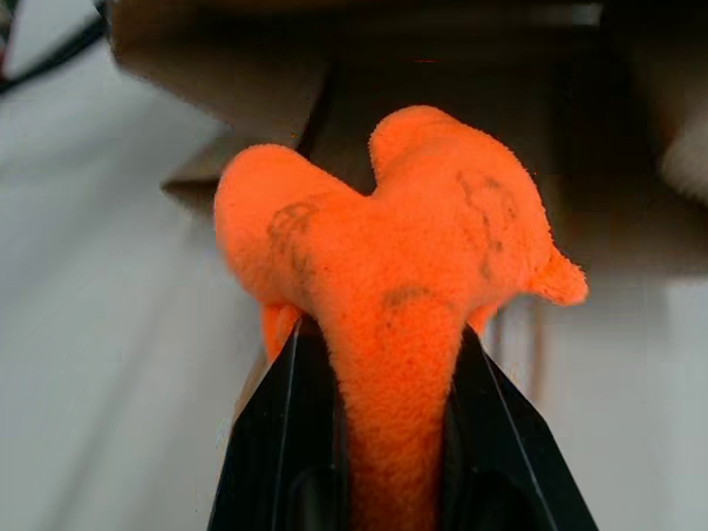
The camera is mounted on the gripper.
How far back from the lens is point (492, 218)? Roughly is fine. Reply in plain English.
Looks like 81 mm.

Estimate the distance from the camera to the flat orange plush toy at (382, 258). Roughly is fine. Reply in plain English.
68 mm from the camera.

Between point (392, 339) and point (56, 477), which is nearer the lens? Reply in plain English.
Point (392, 339), I think.

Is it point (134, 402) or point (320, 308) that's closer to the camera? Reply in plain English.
Closer: point (320, 308)

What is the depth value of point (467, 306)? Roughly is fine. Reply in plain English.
Point (467, 306) sits about 73 mm away.

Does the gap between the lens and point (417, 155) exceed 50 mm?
Yes

